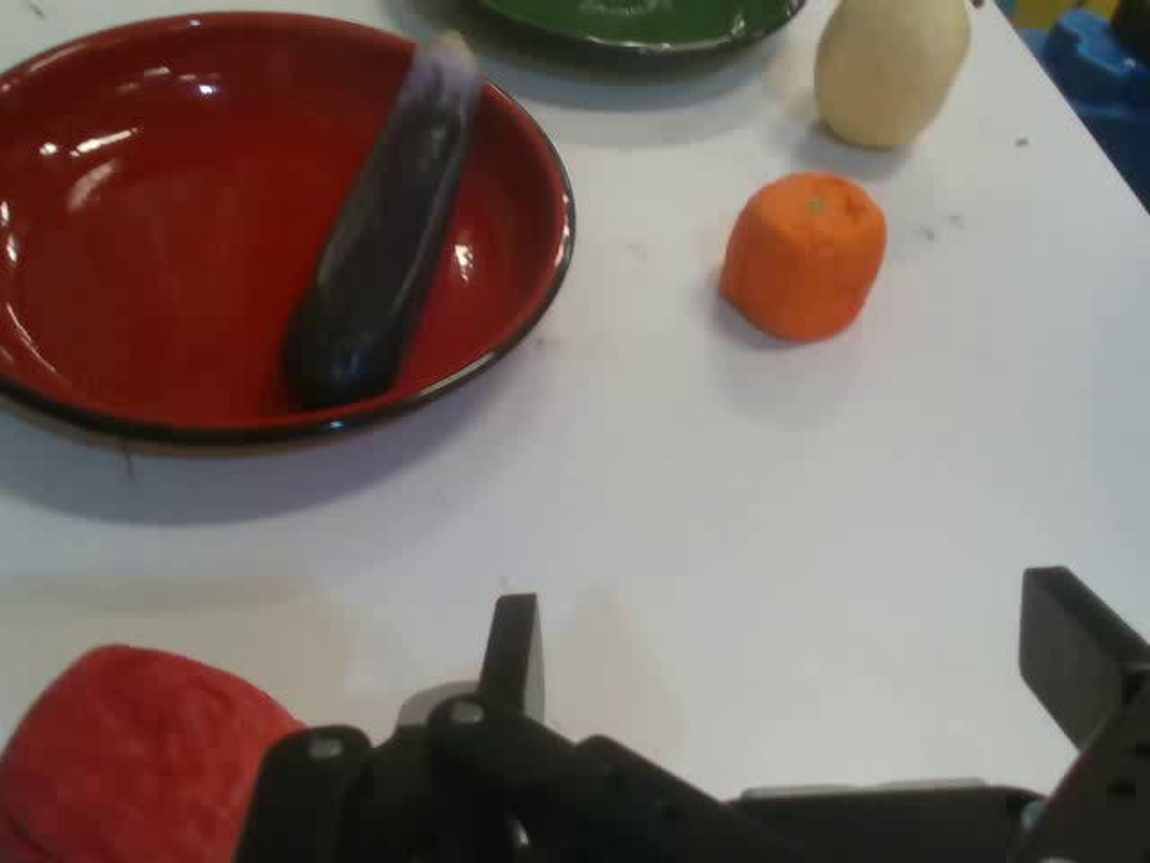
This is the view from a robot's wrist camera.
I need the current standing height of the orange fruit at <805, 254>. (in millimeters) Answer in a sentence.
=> As it sits, the orange fruit at <805, 254> is 49 mm tall.
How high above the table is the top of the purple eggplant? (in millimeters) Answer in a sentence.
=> Measured up from the table, the highest point of the purple eggplant is at 54 mm.
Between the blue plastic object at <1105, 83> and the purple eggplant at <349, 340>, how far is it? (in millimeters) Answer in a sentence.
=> The straight-line distance between the purple eggplant at <349, 340> and the blue plastic object at <1105, 83> is 972 mm.
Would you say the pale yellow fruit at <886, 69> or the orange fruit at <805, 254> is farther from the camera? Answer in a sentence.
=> For the pale yellow fruit at <886, 69> versus the orange fruit at <805, 254>, the deeper object is the pale yellow fruit.
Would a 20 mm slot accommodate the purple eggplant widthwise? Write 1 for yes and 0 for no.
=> 0
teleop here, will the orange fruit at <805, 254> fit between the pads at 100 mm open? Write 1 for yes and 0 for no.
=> 1
